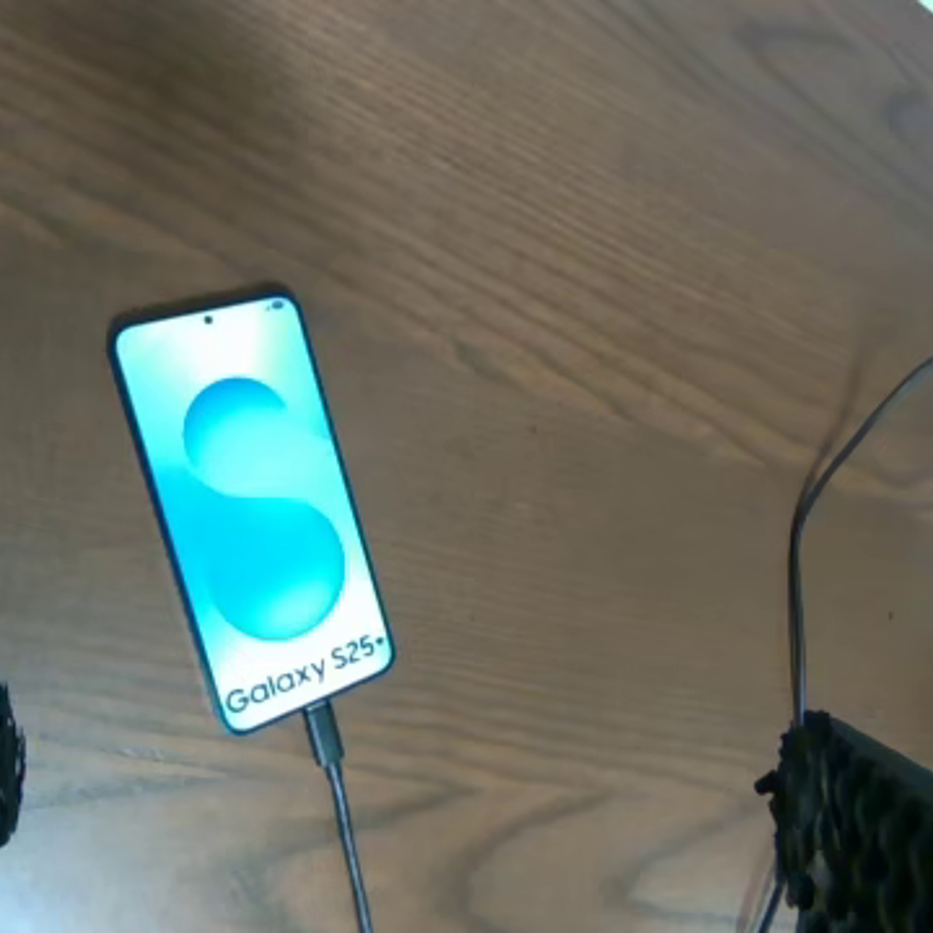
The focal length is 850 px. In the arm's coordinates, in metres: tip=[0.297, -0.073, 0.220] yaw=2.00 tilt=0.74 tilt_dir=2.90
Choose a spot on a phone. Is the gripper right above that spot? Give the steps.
Phone: pixel (211, 353)
Where the gripper would land: (72, 618)
Offset right in the image ≈ 0.043 m
Offset up in the image ≈ 0.096 m
Image right, in the arm's axes = (cos(yaw), sin(yaw)) = (cos(2.00), sin(2.00)) = (-0.416, 0.909)
Image up, in the arm's axes = (-sin(yaw), cos(yaw)) = (-0.909, -0.416)
Move = offset right · image right + offset up · image up = 0.043 · (-0.416, 0.909) + 0.096 · (-0.909, -0.416) = (-0.105, -0.001) m
Target = tip + move = (0.297, -0.073) + (-0.105, -0.001) = (0.192, -0.074) m
Distance to move = √((-0.105)² + (-0.001)²) = 0.105 m
Lined up (within 0.02 m)? 0.105 ≥ 0.02, so no
